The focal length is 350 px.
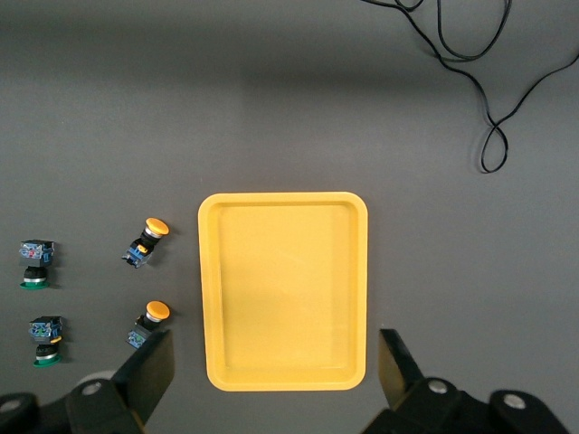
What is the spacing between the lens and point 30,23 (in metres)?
0.546

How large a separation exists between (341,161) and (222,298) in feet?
0.998

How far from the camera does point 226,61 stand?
0.549 metres

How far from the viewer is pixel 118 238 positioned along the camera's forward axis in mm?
589

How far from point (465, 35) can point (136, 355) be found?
0.624m

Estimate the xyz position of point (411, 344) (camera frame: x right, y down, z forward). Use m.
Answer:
(0.207, 0.220, 0.606)

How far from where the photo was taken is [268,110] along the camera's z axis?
55.7cm

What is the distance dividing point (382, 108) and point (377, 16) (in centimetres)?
14.0

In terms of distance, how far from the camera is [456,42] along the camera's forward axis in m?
0.541

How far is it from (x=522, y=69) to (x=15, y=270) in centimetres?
90.3

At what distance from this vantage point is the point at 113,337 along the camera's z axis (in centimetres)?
61.4

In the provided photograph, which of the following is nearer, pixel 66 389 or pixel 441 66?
pixel 441 66

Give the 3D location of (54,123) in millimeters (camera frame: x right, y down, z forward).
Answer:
(-387, -155, 565)

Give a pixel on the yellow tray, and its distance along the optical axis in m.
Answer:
[282, 289], 0.591 m

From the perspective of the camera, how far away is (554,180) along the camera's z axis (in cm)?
56.6

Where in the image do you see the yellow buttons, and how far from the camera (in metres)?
(149, 239), 0.559 metres

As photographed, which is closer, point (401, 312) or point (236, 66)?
point (236, 66)

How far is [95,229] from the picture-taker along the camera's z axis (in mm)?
588

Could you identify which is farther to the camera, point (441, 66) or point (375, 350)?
point (375, 350)
